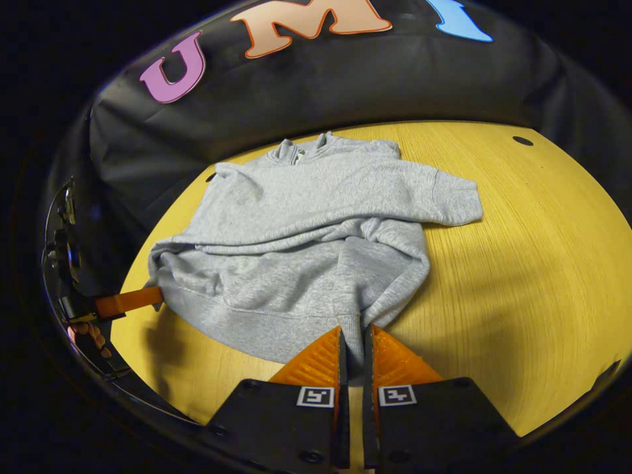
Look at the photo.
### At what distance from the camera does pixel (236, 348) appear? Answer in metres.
0.164 meters

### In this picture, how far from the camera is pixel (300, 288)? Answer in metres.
0.182 meters

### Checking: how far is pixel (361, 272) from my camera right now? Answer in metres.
0.163 meters

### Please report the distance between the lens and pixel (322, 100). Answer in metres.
0.435 meters

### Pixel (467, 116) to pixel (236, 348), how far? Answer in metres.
0.711 meters

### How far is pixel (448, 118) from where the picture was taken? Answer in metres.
0.395 meters

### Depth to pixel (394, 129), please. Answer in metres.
0.422 meters

